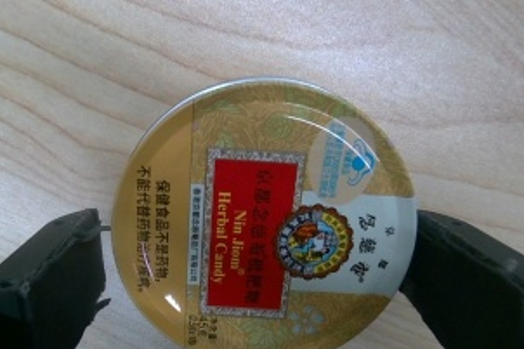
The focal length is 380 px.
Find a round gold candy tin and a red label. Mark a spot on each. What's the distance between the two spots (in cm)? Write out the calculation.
Round gold candy tin: pixel (264, 214), depth ≈ 8.4 cm
Red label: pixel (254, 188), depth ≈ 8.2 cm
Gap in the image plane ≈ 0.6 cm
Depth gap = 8.4 - 8.2 = 0.2 cm
Straight-line distance = √(gap in the image plane² + depth gap²) = √(0.6² + 0.2²) = 0.6 cm
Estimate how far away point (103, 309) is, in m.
0.118
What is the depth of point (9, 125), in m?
0.102
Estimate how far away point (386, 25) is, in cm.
9.3
